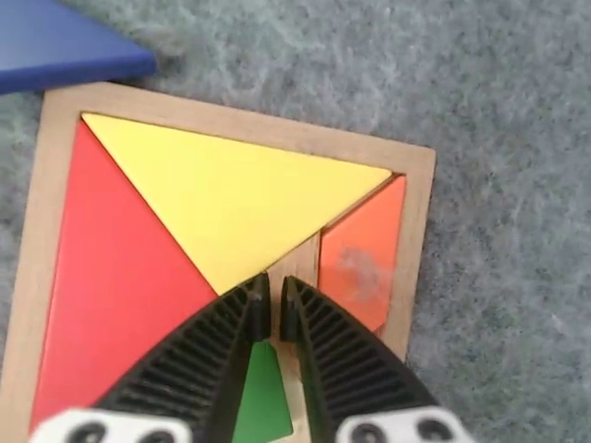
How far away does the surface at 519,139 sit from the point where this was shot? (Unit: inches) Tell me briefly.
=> Roughly 6 inches from the viewpoint.
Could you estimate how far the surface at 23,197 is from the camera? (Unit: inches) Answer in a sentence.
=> I'd estimate 5 inches.
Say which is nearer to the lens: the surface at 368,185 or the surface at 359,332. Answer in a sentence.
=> The surface at 359,332 is nearer.
